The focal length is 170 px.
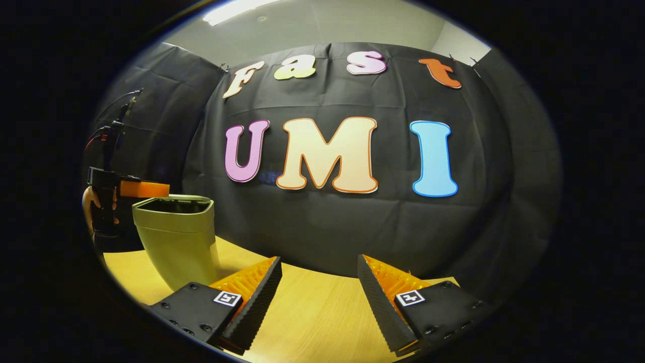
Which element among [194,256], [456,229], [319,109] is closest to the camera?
[194,256]

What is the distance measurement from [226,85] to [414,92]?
3.415 feet

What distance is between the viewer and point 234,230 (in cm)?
69.3

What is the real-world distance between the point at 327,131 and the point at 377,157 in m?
0.20

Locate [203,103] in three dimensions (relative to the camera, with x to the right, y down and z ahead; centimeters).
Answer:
(-75.4, -69.8, 69.9)

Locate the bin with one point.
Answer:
(176, 237)

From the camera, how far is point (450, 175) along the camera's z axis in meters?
0.41

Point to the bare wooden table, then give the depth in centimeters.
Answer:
(312,312), 30.8 centimeters

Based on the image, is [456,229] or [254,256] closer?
[456,229]

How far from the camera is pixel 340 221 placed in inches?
20.87

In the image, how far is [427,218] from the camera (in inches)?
17.56

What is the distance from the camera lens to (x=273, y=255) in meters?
0.64

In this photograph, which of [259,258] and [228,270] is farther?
[259,258]

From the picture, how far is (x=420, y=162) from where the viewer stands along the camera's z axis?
0.45 meters

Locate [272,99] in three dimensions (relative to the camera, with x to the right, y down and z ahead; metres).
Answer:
(-0.214, -0.513, 0.612)

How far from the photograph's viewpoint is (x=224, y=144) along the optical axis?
0.69 metres

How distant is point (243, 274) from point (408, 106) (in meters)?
0.68

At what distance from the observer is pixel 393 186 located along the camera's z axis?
47.5 cm

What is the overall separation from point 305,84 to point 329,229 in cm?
69.3
